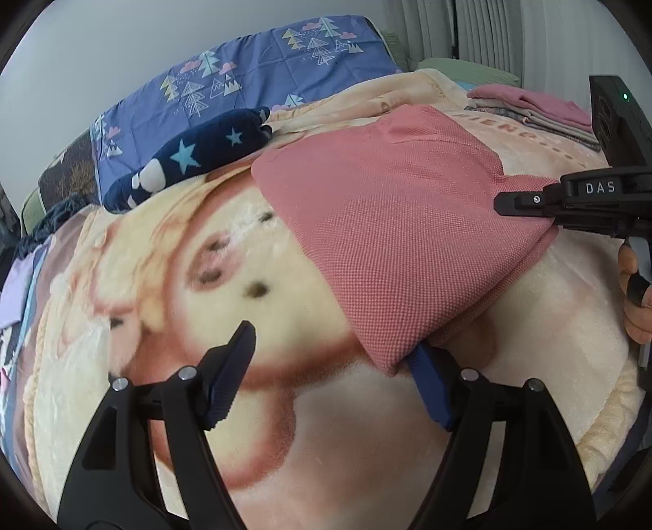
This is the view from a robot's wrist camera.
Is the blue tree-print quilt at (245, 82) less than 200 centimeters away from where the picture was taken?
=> Yes
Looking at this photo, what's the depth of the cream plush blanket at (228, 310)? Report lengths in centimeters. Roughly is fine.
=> 17 centimeters, roughly.
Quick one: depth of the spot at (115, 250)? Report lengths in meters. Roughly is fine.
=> The spot at (115, 250) sits about 0.28 meters away.
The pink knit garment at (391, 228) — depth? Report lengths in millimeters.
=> Estimated at 143 millimeters.
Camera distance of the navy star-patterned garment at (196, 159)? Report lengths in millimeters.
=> Approximately 350 millimeters.
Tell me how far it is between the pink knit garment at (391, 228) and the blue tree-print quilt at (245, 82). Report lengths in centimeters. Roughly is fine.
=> The distance is about 109 centimeters.
